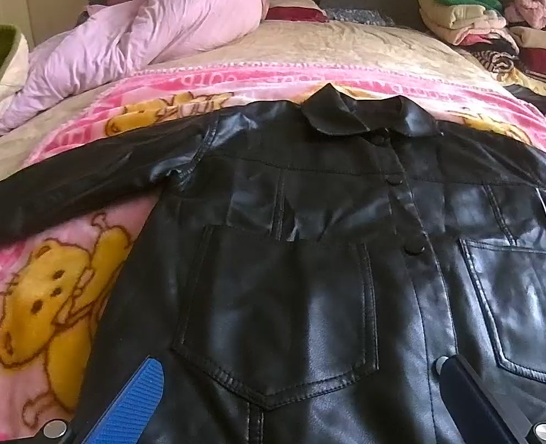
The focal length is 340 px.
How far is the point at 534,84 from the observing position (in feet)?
4.125

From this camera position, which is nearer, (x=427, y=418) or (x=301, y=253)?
(x=427, y=418)

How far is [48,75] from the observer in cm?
65.4

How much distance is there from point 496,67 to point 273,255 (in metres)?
1.665

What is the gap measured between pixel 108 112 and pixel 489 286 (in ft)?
2.025

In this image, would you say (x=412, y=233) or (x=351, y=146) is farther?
(x=351, y=146)

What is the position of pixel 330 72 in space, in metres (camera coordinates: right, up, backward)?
(0.120, 0.331, -0.692)

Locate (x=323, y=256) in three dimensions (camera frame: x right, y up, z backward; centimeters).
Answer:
(4.0, -2.7, -26.7)

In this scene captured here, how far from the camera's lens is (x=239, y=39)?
1.116 m

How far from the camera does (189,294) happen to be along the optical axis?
0.230 metres

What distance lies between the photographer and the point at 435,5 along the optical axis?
1.427 meters

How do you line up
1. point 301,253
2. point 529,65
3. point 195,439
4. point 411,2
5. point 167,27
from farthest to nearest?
point 411,2
point 529,65
point 167,27
point 301,253
point 195,439

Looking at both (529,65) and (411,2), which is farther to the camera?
(411,2)

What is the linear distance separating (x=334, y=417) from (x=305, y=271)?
11.2 cm

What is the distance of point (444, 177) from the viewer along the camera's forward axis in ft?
1.215

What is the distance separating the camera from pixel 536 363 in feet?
0.600

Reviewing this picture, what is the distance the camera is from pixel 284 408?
16.9 centimetres

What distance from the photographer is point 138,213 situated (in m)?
0.328

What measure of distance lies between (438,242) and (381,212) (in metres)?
0.061

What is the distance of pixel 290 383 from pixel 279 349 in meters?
0.024

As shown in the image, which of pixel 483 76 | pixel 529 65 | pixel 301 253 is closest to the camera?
pixel 301 253

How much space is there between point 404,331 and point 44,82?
0.910 m

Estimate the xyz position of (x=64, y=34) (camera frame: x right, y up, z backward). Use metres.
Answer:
(-0.627, 0.582, -0.760)
